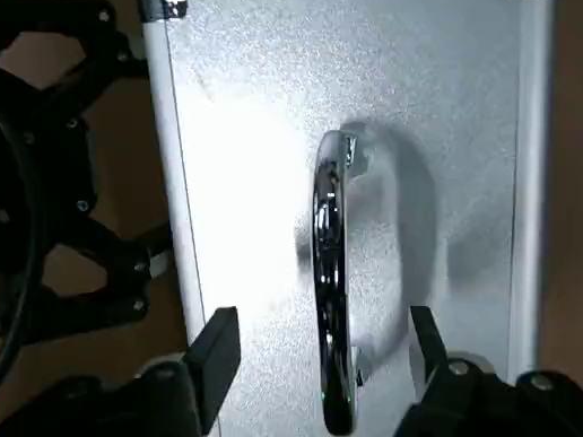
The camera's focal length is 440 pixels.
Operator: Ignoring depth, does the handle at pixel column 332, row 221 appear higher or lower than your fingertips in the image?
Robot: higher
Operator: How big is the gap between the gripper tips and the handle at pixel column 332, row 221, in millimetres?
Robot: 41mm
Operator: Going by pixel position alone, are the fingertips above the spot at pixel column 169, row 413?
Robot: yes
